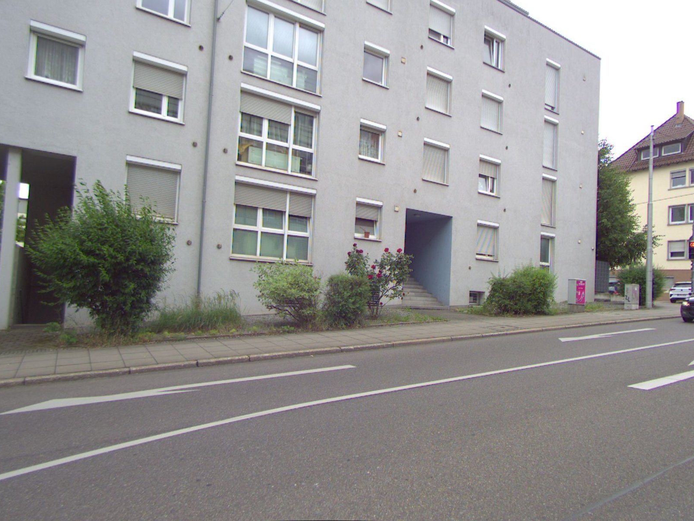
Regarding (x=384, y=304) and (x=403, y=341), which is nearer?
(x=403, y=341)

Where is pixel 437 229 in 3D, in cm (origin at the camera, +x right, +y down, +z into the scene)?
(380, -125, 1817)

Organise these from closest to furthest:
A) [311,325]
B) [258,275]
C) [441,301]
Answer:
[311,325] < [258,275] < [441,301]

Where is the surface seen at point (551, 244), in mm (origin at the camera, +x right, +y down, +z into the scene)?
(10056, -778, 21584)

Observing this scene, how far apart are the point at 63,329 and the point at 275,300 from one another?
464 cm

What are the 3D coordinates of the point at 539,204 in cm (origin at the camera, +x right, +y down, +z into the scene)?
(941, -262, 2138)

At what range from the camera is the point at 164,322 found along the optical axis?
9.95 metres

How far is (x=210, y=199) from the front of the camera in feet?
40.3

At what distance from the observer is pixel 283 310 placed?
37.3ft

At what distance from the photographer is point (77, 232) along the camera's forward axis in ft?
27.5

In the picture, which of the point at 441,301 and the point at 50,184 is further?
the point at 441,301

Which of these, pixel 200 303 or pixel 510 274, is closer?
pixel 200 303

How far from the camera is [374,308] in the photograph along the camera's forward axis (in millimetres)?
13559

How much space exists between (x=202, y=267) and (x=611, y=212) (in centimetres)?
2210

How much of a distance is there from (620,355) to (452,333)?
12.1 ft

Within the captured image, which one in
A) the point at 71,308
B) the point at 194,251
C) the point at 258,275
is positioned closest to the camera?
the point at 71,308

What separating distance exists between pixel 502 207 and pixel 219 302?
13733 mm

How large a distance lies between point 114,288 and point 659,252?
43397mm

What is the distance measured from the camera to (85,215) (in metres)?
8.45

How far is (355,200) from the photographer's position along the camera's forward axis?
15.3 meters

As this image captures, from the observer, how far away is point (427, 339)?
10.4 metres

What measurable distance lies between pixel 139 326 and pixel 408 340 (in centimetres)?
609

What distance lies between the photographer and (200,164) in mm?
12159
